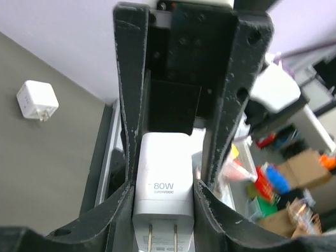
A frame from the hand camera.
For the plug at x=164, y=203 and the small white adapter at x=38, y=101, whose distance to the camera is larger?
The small white adapter
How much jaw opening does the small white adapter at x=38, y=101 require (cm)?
8.5 cm
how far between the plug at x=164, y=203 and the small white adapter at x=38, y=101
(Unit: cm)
45.8 cm
